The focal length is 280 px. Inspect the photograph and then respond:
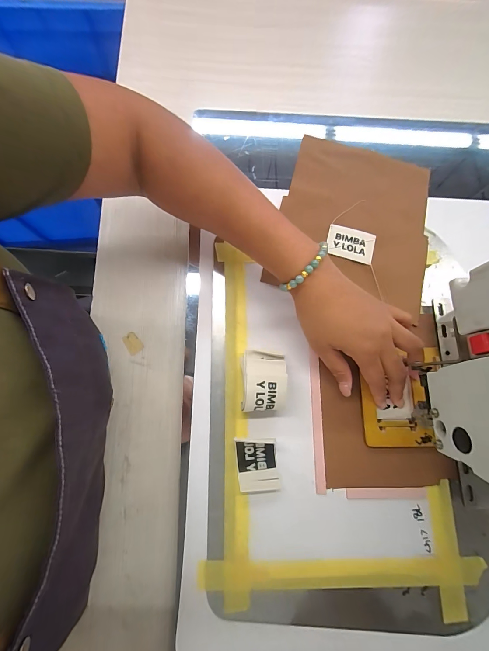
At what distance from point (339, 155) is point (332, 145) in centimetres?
1.9

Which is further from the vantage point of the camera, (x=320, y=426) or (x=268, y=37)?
(x=268, y=37)

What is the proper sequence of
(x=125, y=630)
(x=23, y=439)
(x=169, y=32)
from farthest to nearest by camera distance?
(x=169, y=32), (x=125, y=630), (x=23, y=439)

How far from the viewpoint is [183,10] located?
45.3cm

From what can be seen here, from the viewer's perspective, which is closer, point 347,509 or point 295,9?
point 347,509

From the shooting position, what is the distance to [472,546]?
0.289 metres

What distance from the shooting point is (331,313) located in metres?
0.264

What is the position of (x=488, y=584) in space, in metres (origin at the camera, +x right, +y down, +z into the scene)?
(0.242, 0.257, 0.282)

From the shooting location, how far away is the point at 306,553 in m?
0.280

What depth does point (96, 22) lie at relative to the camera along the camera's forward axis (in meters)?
0.515

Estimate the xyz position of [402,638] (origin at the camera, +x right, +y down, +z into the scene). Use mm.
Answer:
(150, 296, 269)

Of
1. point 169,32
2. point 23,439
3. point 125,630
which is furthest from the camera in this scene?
point 169,32

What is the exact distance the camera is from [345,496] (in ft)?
0.962

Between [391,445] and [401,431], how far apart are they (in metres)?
0.019

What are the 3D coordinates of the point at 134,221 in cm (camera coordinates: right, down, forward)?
(-14.2, -13.4, 36.7)

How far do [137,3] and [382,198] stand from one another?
1.689 ft

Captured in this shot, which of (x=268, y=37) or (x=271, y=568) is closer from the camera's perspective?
(x=271, y=568)

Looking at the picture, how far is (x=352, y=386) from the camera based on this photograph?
310mm

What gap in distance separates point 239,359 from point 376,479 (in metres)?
0.190

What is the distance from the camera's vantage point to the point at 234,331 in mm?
325

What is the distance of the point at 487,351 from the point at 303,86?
0.460 m

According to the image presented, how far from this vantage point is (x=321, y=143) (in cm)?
38.2

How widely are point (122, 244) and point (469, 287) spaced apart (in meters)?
0.360
